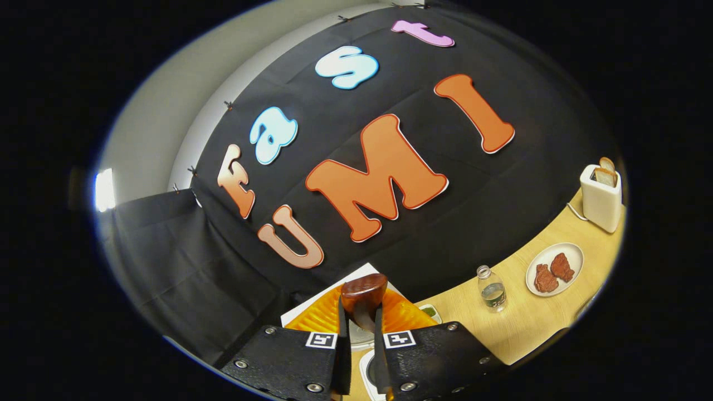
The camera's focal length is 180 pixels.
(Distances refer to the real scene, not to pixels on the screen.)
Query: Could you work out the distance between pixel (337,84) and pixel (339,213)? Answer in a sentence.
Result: The actual distance between pixel (337,84) and pixel (339,213) is close to 50.2cm.
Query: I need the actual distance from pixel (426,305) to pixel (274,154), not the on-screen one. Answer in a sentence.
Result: As the crow flies, pixel (426,305) to pixel (274,154) is 86.6cm.
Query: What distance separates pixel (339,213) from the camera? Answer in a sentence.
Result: Seen from the camera, pixel (339,213) lies at a depth of 58.4cm.
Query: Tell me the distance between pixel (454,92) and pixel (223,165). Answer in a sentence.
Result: The distance from pixel (454,92) to pixel (223,165) is 103.8cm.
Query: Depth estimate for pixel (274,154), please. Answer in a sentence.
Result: The distance from the camera to pixel (274,154) is 58.9cm.
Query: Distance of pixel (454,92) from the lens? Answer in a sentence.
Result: The camera is separated from pixel (454,92) by 38.8cm.
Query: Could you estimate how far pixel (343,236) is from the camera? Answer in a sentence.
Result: The camera sees pixel (343,236) at a depth of 61.3cm.
